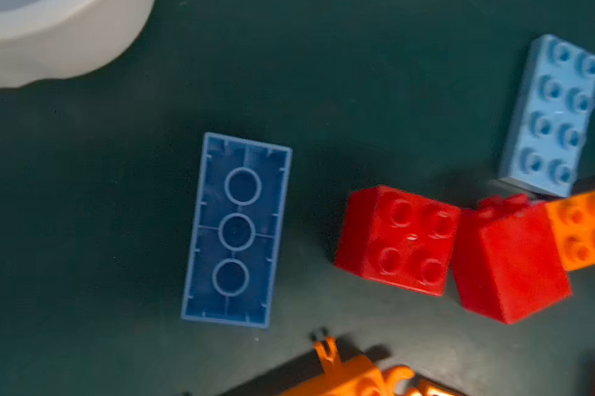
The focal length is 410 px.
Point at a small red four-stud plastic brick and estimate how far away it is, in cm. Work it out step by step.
Location: (395, 247)
Edges: (386, 283), (408, 193)
Apparent size = √((408 - 386)² + (283 - 193)²) = 93 px
Real size ≈ 3.1 cm
Depth = focal length · real size / apparent size = 410 · 3.1 / 93 = 13.7 cm
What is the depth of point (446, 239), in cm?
15.2
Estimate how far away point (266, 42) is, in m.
0.172
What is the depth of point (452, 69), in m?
0.188
